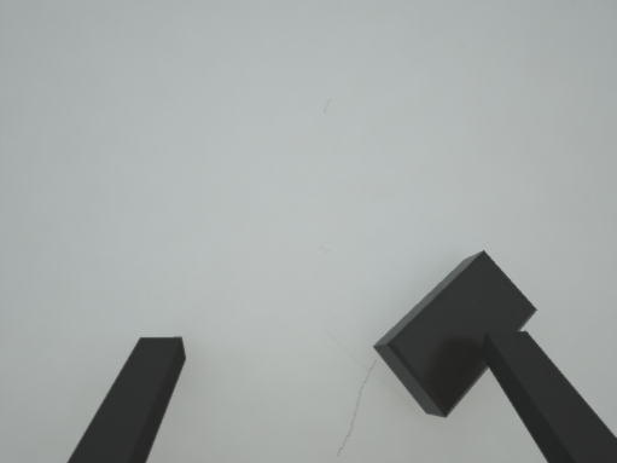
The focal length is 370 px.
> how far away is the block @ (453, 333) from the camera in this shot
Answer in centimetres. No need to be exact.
approx. 13 cm
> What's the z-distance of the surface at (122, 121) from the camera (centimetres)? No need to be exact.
approx. 15 cm
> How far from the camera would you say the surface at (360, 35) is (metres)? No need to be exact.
approx. 0.20 m
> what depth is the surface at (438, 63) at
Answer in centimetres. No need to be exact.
approx. 20 cm
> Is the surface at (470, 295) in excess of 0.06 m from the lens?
yes
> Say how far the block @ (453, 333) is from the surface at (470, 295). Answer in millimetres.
approx. 17 mm
